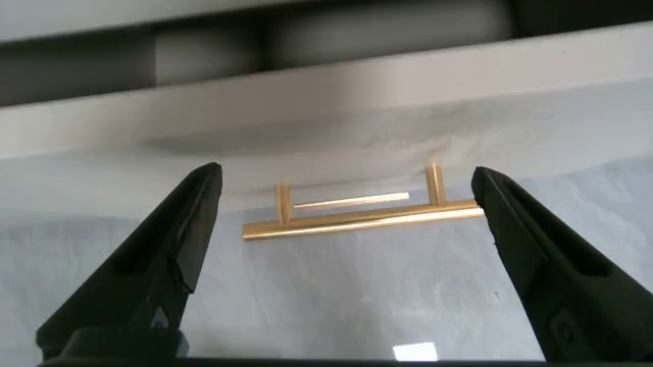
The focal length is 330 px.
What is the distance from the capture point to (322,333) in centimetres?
28.3

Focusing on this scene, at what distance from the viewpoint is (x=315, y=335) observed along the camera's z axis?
28.3 centimetres

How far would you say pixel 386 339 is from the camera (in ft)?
0.911

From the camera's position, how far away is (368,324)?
0.282 metres

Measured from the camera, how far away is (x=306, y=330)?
11.22 inches

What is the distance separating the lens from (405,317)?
0.283 metres

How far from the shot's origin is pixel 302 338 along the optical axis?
0.283 metres
